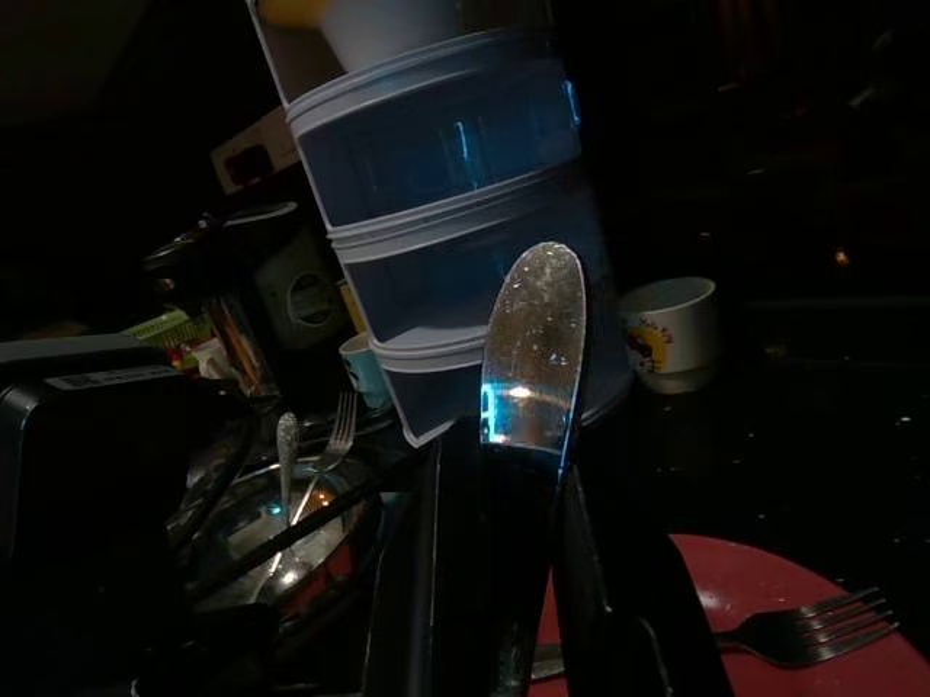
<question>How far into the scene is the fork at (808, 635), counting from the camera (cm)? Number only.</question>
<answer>25.7</answer>
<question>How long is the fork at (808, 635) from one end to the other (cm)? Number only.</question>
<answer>6.8</answer>
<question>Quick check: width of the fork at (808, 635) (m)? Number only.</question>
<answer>0.024</answer>
